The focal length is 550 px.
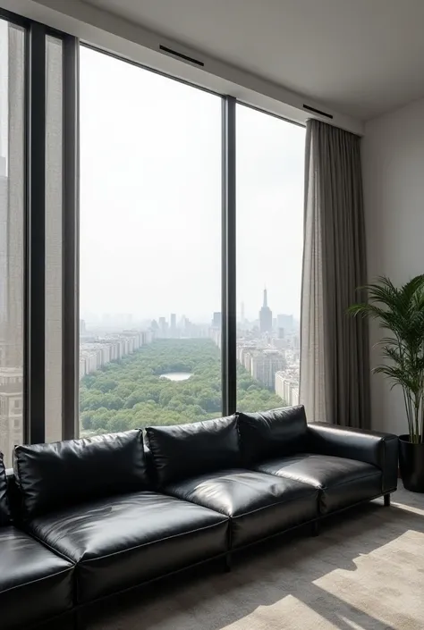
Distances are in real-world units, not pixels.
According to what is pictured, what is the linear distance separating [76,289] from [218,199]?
1.46 metres

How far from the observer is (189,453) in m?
3.33

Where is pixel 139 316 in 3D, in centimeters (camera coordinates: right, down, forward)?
(-49, 1, 370)

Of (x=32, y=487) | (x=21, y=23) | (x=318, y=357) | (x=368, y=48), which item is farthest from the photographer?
(x=318, y=357)

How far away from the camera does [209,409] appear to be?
4113mm

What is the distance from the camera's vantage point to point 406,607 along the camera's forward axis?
2.44 metres

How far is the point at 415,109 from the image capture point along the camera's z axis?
15.6 ft

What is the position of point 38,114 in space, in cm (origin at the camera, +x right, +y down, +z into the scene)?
(-100, -116, 318)

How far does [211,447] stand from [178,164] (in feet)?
6.58

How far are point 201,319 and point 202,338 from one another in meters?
0.14

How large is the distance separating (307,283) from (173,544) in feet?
8.94

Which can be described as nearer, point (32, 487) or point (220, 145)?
point (32, 487)

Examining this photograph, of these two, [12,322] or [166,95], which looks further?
[166,95]

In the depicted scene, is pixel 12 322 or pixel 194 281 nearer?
pixel 12 322

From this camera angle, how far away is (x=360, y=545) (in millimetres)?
3137

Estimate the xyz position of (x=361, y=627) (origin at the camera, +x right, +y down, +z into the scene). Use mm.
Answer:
(619, 1293, 2266)

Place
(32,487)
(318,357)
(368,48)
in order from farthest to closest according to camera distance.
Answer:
(318,357)
(368,48)
(32,487)

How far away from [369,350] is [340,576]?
2.73m

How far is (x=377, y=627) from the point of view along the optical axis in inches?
89.1

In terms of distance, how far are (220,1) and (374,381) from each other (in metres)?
3.43

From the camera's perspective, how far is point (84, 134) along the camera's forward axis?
3463 mm

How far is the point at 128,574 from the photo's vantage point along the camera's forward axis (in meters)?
2.31

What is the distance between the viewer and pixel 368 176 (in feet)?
16.9
